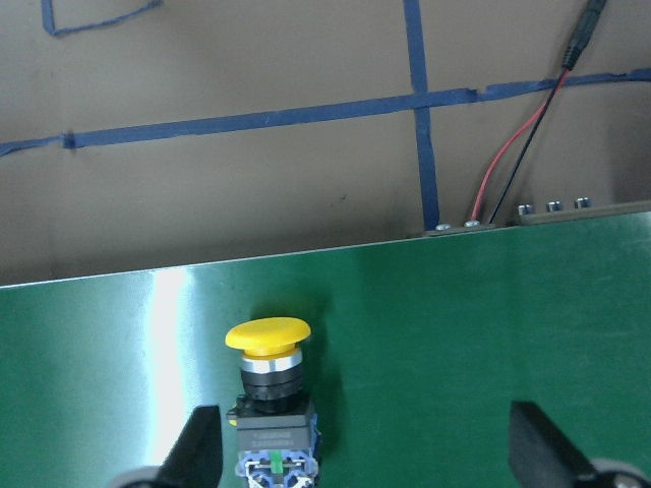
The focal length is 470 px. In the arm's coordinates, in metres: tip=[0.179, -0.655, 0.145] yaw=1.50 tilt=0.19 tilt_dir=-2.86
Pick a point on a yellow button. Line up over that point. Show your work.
Yellow button: pixel (275, 336)
Spot straight below the gripper: (362, 369)
Offset right in the image ≈ -0.041 m
Offset up in the image ≈ 0.020 m
Image right, in the arm's axes = (cos(yaw), sin(yaw)) = (cos(1.50), sin(1.50)) = (0.071, 0.997)
Image up, in the arm's axes = (-sin(yaw), cos(yaw)) = (-0.997, 0.071)
Move = offset right · image right + offset up · image up = -0.041 · (0.071, 0.997) + 0.020 · (-0.997, 0.071) = (-0.023, -0.039) m
New position = tip + move = (0.179, -0.655) + (-0.023, -0.039) = (0.156, -0.694) m
Distance to move = √((-0.023)² + (-0.039)²) = 0.045 m
Lined up to begin with (within 0.02 m)? 0.045 ≥ 0.02, so no
